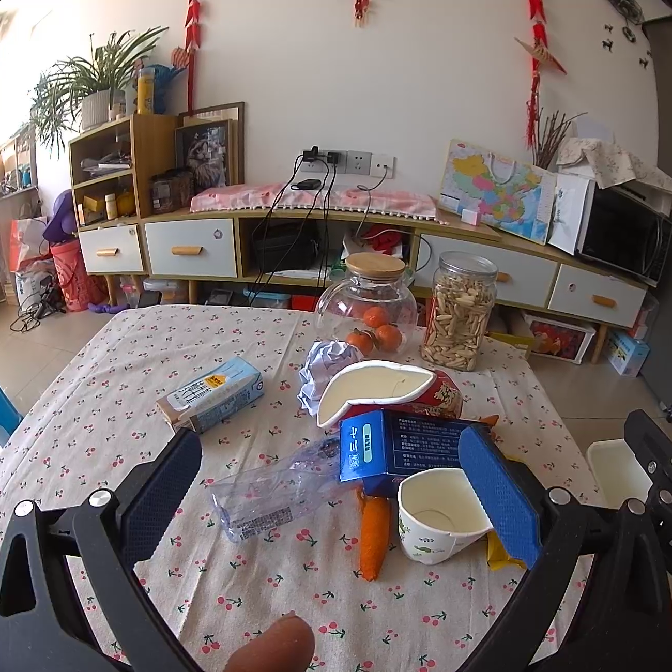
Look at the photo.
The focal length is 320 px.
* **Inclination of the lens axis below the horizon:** 32 deg
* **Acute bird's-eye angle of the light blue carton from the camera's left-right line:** 49 deg
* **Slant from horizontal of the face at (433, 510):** 52 deg
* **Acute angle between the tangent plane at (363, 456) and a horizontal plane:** 35 deg
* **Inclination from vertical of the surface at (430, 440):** 73 deg
